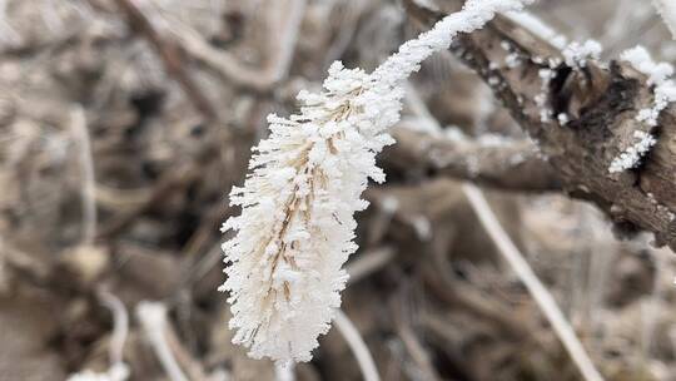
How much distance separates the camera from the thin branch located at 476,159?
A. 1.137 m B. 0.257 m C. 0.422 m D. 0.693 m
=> B.
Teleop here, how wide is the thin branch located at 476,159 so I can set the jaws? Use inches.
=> 0.4 in
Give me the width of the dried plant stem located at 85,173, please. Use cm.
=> 0.4 cm
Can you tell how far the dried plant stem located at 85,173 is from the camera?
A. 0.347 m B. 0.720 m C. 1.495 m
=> A.
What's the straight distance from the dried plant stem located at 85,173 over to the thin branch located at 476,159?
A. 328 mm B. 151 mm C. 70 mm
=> B.
